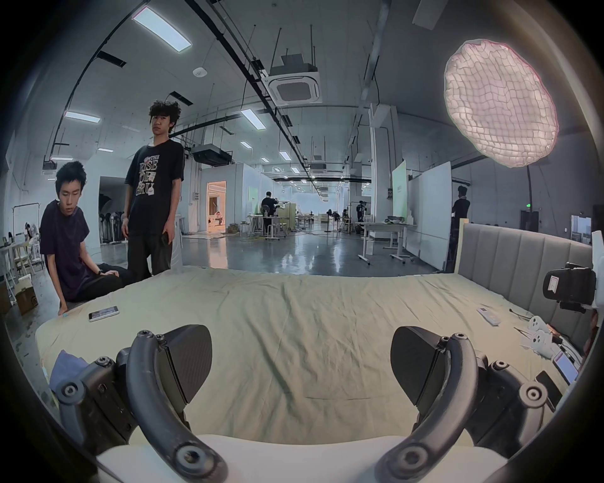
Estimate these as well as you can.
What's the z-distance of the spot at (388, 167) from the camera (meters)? 5.250 m or so.
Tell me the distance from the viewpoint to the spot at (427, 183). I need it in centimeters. Roughly 276.7 cm from the viewpoint.
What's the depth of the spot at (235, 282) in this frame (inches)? I'd estimate 35.2 in.
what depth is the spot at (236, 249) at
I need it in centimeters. Around 423.9 cm.
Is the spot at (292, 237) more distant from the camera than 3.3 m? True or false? true
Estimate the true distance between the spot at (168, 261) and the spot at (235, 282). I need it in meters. Looks like 0.599 m.
